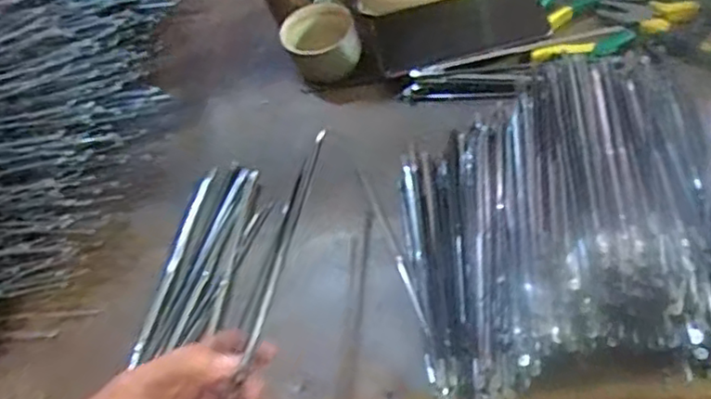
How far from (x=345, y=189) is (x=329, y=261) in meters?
0.059

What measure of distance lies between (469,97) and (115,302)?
31.3cm

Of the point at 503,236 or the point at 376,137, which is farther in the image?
the point at 376,137

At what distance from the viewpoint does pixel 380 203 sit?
52.4 cm

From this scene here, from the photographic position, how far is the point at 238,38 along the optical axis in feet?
2.178

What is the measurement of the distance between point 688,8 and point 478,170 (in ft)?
0.826

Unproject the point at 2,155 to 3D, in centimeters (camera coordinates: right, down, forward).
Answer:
(-24.6, -3.5, 53.9)

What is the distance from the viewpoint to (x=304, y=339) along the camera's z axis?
498mm

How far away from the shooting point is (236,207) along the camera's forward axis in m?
0.558

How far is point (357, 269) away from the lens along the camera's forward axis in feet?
1.667

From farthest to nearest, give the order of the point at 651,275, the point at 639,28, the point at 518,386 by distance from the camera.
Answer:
the point at 639,28
the point at 518,386
the point at 651,275

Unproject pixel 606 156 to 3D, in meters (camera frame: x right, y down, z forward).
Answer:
(0.174, -0.029, 0.427)

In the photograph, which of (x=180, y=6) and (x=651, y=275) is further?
(x=180, y=6)

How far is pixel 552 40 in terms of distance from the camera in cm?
54.9

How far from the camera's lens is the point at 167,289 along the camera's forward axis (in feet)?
1.741

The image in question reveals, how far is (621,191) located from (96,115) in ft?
1.340

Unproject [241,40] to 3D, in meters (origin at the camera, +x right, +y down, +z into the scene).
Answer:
(-0.103, -0.154, 0.655)

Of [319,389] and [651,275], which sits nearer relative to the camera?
[651,275]

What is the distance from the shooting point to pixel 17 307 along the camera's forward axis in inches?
21.58

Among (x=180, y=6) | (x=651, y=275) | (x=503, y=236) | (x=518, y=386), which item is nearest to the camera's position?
(x=651, y=275)

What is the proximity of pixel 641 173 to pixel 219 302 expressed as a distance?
0.317 m

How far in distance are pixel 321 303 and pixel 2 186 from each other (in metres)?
0.243

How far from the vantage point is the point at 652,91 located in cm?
45.3
